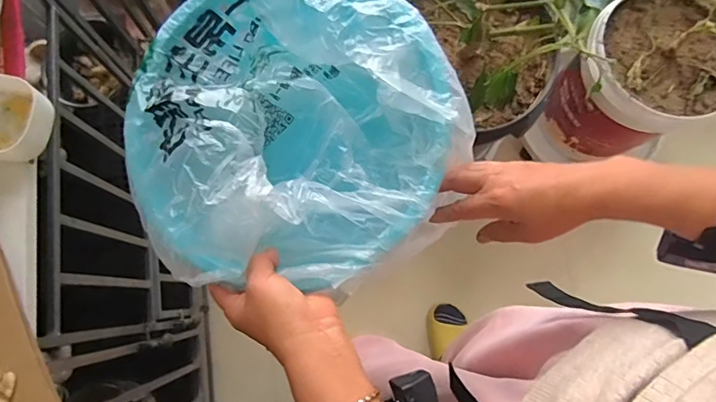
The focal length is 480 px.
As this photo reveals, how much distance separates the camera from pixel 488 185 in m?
0.454

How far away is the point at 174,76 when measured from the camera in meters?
0.433

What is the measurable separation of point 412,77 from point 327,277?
0.592ft

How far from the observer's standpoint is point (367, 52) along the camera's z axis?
0.399 metres

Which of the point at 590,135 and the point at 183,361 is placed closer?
the point at 183,361

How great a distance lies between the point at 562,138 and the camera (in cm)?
122.3

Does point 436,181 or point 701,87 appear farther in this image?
point 701,87

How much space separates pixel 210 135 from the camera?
0.370 metres

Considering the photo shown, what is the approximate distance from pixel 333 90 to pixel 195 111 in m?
0.150

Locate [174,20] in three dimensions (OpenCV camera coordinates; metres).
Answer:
(-0.169, -0.166, 0.430)

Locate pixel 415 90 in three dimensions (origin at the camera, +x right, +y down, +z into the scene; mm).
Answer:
(46, -90, 397)

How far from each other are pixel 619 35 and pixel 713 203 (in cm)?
76.6

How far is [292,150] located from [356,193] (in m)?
0.079

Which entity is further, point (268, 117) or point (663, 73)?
point (663, 73)

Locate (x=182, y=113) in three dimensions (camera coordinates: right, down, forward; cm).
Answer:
(-14.8, -7.4, 39.7)

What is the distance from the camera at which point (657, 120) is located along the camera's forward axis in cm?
96.0

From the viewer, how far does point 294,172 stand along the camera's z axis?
1.478ft

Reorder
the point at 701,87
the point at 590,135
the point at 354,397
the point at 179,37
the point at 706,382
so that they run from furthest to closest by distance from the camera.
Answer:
the point at 590,135, the point at 701,87, the point at 179,37, the point at 354,397, the point at 706,382

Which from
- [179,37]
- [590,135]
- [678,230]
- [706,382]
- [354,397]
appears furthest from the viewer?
[590,135]

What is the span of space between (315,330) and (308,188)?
0.363ft

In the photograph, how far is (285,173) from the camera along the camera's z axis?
0.450 m

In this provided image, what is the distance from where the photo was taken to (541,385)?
41.3 cm

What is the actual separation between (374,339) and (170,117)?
29.56 inches
